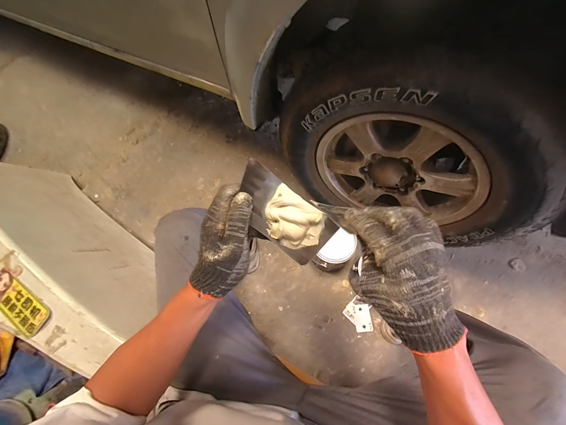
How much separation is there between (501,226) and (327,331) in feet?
1.856

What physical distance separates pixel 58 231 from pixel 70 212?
155 mm

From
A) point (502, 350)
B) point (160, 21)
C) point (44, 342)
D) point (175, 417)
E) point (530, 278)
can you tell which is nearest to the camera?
point (175, 417)

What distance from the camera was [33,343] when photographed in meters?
0.456

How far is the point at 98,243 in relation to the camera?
71.1cm

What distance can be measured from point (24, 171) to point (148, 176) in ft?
1.194

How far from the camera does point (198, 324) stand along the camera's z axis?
30.3cm

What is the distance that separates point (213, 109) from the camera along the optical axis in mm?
1190

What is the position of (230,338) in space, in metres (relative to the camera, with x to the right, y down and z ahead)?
(-0.092, 0.221, 0.421)

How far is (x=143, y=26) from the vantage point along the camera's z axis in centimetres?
101.7

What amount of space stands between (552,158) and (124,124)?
1.520m

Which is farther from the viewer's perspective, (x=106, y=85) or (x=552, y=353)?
(x=106, y=85)

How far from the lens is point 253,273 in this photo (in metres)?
0.887

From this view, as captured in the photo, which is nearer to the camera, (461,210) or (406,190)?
(461,210)

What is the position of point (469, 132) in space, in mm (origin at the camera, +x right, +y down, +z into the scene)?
(345, -148, 442)

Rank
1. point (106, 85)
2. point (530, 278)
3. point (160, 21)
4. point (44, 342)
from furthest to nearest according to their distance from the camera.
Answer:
1. point (106, 85)
2. point (160, 21)
3. point (530, 278)
4. point (44, 342)

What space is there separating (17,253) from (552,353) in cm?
147.1

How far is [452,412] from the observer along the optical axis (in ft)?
0.731

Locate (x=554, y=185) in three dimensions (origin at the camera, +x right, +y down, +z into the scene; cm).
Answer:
(48.0, -4.7, 42.4)

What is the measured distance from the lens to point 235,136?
1.150m

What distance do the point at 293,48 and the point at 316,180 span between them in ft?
1.350

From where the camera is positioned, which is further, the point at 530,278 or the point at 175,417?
the point at 530,278

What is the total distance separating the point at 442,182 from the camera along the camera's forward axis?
588 millimetres
